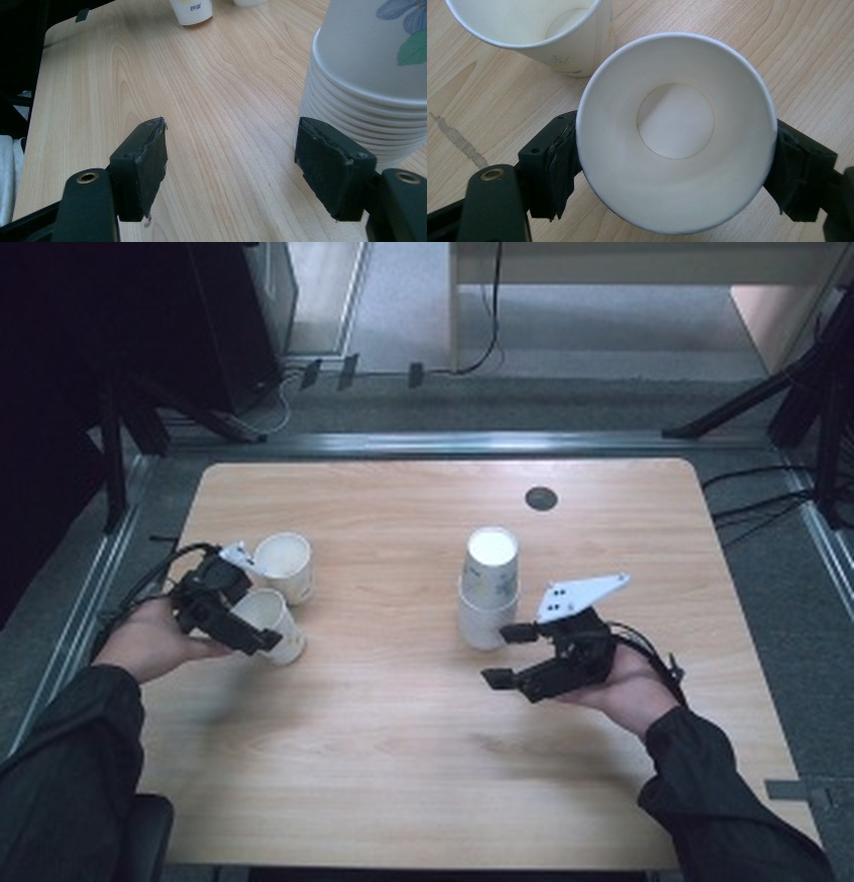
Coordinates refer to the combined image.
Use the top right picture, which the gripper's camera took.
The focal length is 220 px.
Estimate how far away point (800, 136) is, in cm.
7.5
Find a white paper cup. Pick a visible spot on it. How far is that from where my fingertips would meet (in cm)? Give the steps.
Where the fingertips would meet: at (659, 124), depth ≈ 11.2 cm
White paper cup: at (673, 125), depth ≈ 13.0 cm
Ahead = object depth - fingertip depth = 13.0 - 11.2 = 1.8 cm
Right of the fingertips ≈ 1.0 cm
Down from the fingertips ≈ 0.1 cm
Straight-line distance = √(ahead² + right² + down²) = √(1.8² + 1.0² + 0.1²) = 2.1 cm
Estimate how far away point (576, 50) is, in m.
0.109
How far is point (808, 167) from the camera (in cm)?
6.6
